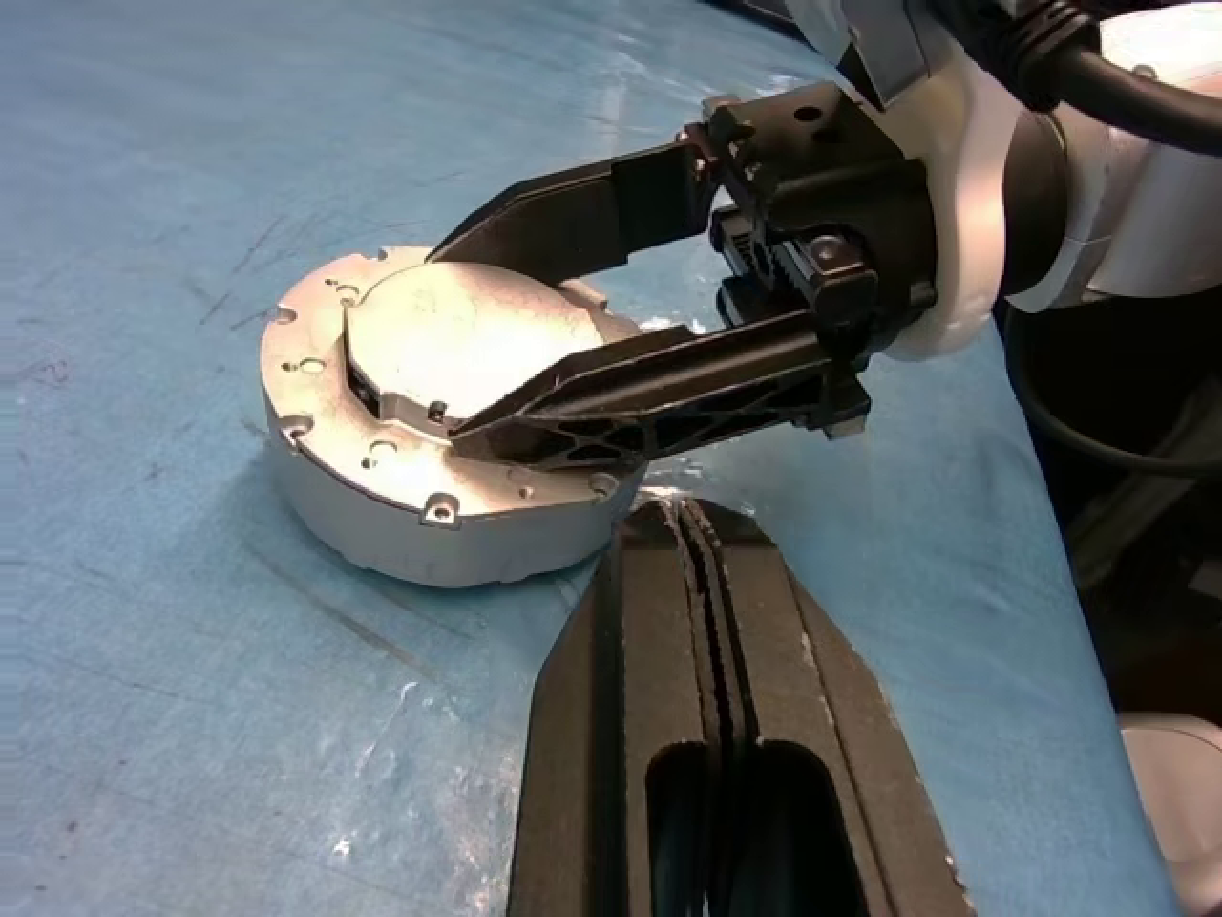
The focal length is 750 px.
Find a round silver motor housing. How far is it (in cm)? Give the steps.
Location: (388, 348)
Edges: (445, 264), (459, 585)
Apparent span = √((459 − 445)² + (585 − 264)²) = 321 px
Real span ≈ 7.6 cm
Distance = focal length × real span ÷ apparent span = 750 × 7.6 ÷ 321 = 17.8 cm
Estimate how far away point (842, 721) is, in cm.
6.3
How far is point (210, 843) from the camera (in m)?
0.125
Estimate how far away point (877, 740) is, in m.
0.062
